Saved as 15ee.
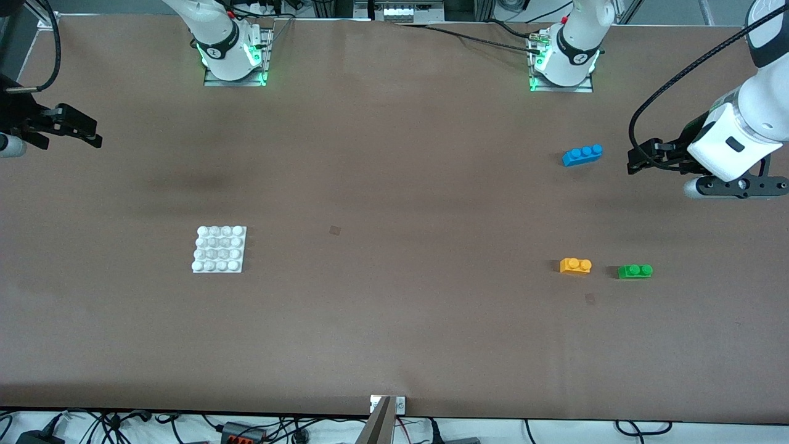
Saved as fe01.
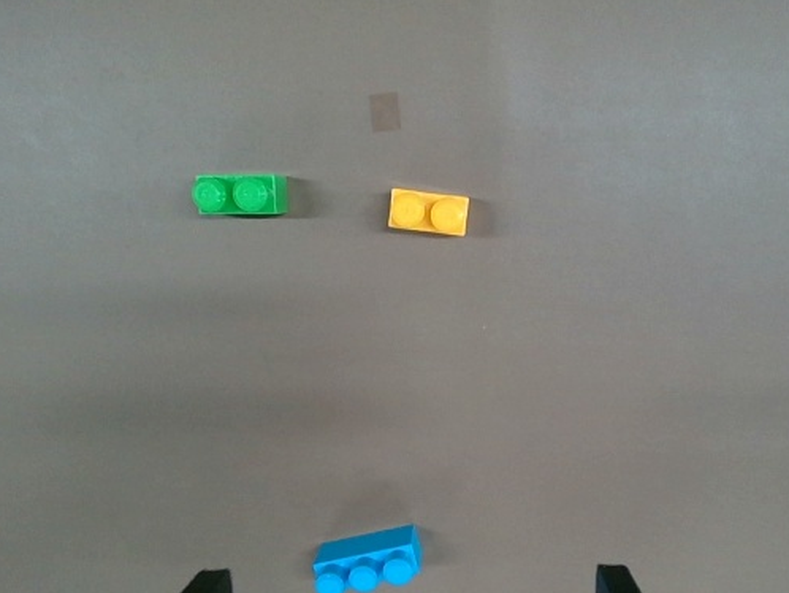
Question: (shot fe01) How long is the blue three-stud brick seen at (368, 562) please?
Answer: 0.101 m.

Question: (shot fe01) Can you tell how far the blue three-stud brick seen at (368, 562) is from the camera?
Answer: 0.564 m.

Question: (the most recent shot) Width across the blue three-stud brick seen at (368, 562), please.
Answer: 0.055 m.

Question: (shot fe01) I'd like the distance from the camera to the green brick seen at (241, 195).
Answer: 0.477 m.

